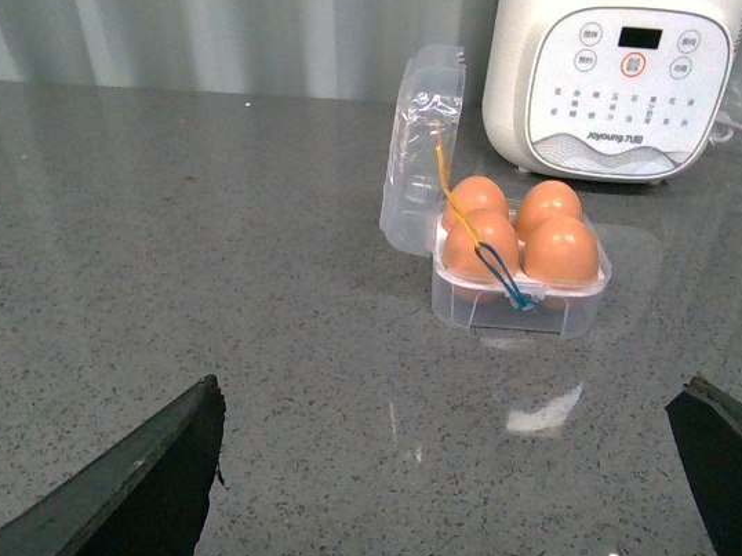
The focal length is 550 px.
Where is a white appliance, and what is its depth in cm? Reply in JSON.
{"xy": [617, 35], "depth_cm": 41.8}
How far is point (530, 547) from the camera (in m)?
0.208
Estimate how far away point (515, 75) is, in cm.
46.5
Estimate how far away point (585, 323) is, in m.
0.314
